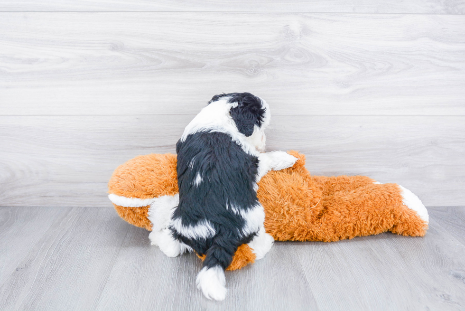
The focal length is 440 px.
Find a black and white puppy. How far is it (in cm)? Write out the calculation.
Location: (221, 186)
Opposite edges: (204, 295), (238, 94)
Span in the image = √((238 - 204)² + (295 - 94)²) = 204 px
Physical span ≈ 30.3 cm
Distance from the camera = focal length × physical span / span in the image = 440 × 30.3 / 204 = 65.4 cm
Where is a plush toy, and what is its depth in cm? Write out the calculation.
Location: (279, 201)
Opposite edges: (110, 191), (426, 215)
Span in the image = √((426 - 110)² + (215 - 191)²) = 317 px
Physical span ≈ 52.3 cm
Distance from the camera = focal length × physical span / span in the image = 440 × 52.3 / 317 = 72.6 cm
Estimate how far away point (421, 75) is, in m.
0.80
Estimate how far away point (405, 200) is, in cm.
74.2
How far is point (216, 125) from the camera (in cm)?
66.5
